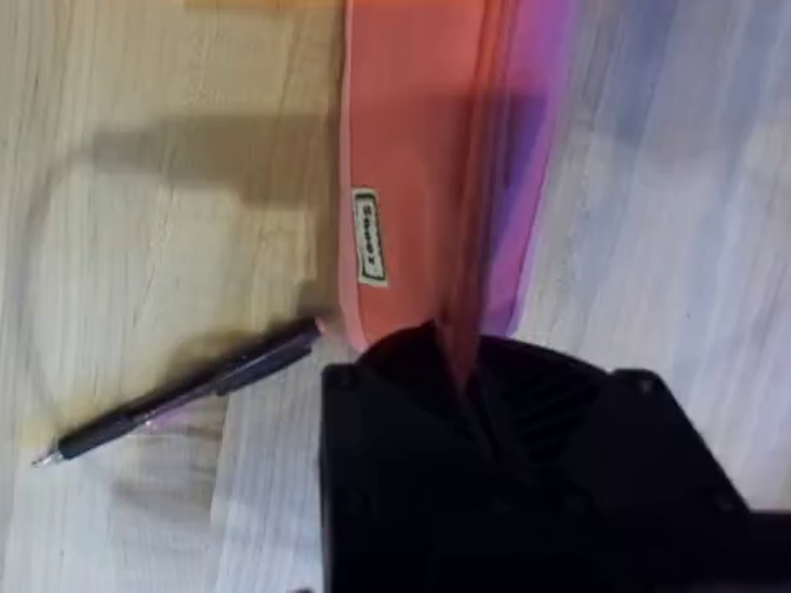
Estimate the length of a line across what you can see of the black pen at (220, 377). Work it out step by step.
Real size ≈ 14.4 cm
Endpoints: (41, 465), (319, 329)
Size in the image = sqrt((319 - 41)^2 + (465 - 329)^2) = 309 px
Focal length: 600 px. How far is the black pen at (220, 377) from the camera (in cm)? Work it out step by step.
Depth = focal length * real size / size in the image = 600 * 14.4 / 309 = 28.0 cm
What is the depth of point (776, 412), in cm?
28.5
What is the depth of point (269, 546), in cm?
28.6
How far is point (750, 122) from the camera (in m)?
0.267
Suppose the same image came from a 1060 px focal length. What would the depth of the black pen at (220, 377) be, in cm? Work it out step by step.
Depth = focal length * real size / size in the image = 1060 * 14.4 / 309 = 49.4 cm
